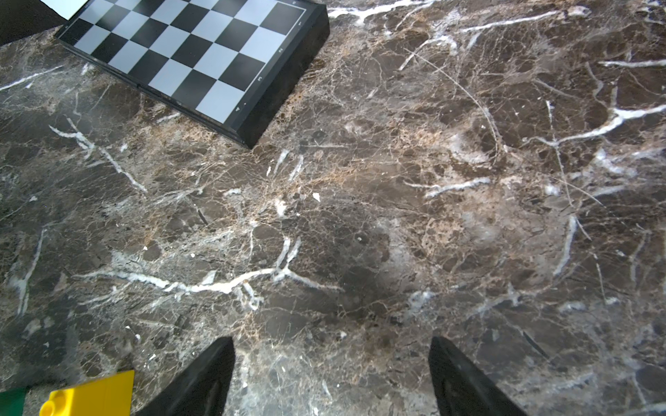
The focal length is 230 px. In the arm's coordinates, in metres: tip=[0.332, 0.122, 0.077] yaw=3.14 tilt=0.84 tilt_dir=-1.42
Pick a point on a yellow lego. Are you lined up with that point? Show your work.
Yellow lego: at (100, 397)
Where the gripper would land if it went straight down: (347, 332)
Gap right in the picture ≈ -0.155 m
Gap up in the picture ≈ -0.037 m
Picture right, in the arm's axes = (cos(yaw), sin(yaw)) = (cos(3.14), sin(3.14)) = (-1.000, 0.002)
Picture up, in the arm's axes = (-sin(yaw), cos(yaw)) = (-0.002, -1.000)
Move = gap right · picture right + gap up · picture up = -0.155 · (-1.000, 0.002) + (-0.037) · (-0.002, -1.000) = (0.155, 0.037) m
Goal = tip + move = (0.332, 0.122) + (0.155, 0.037) = (0.487, 0.159) m
Distance to move = √(0.155² + 0.037²) = 0.159 m
Lined up (within 0.02 m)? 0.159 ≥ 0.02, so no
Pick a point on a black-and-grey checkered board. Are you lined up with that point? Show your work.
Black-and-grey checkered board: at (195, 48)
Where the gripper would land if it went straight down: (347, 332)
Gap right in the picture ≈ -0.136 m
Gap up in the picture ≈ 0.228 m
Picture right, in the arm's axes = (cos(yaw), sin(yaw)) = (cos(3.14), sin(3.14)) = (-1.000, 0.002)
Picture up, in the arm's axes = (-sin(yaw), cos(yaw)) = (-0.002, -1.000)
Move = gap right · picture right + gap up · picture up = -0.136 · (-1.000, 0.002) + 0.228 · (-0.002, -1.000) = (0.136, -0.228) m
Goal = tip + move = (0.332, 0.122) + (0.136, -0.228) = (0.468, -0.106) m
Distance to move = √(0.136² + (-0.228)²) = 0.265 m
Lined up (within 0.02 m)? 0.265 ≥ 0.02, so no
